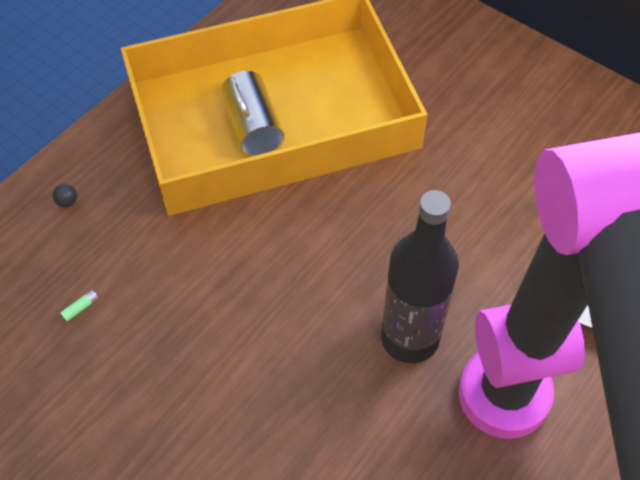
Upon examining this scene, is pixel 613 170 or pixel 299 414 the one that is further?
pixel 299 414

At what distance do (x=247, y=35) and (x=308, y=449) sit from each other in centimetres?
64.4

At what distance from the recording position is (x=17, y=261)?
3.938ft

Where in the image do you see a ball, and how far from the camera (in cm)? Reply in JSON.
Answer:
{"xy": [65, 195], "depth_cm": 122.2}

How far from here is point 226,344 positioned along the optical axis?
113.4cm

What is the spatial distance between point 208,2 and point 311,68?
1.283 meters

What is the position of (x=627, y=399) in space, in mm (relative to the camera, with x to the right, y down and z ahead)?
(218, 113, 632)

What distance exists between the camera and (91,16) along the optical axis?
8.288ft

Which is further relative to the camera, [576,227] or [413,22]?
[413,22]

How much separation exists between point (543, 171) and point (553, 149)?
0.092 ft

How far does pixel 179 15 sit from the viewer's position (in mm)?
2527

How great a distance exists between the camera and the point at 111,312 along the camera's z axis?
1.158 metres

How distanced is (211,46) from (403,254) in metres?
0.566

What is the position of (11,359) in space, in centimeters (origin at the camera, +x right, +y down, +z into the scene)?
(-38.9, 15.1, 112.3)

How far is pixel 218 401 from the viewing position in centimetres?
109.3

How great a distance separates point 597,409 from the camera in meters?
1.086

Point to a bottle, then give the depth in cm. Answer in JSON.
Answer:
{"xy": [420, 284], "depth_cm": 95.6}

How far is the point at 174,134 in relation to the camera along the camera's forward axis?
1312mm

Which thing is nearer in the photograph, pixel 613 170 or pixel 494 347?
pixel 613 170
